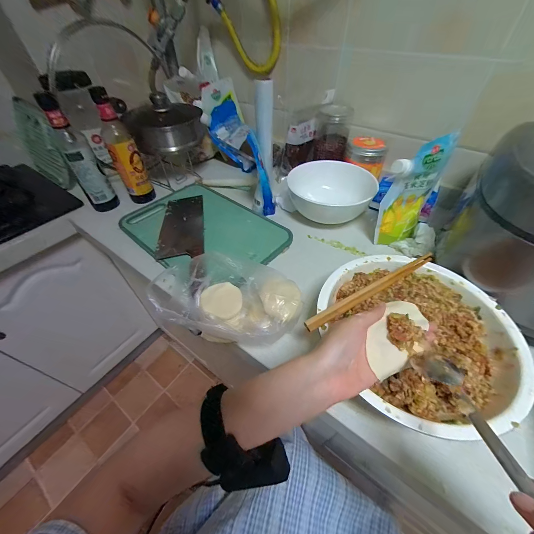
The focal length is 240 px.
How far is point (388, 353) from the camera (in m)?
0.257
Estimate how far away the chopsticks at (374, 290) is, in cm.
35.2
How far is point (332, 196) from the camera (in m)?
0.565
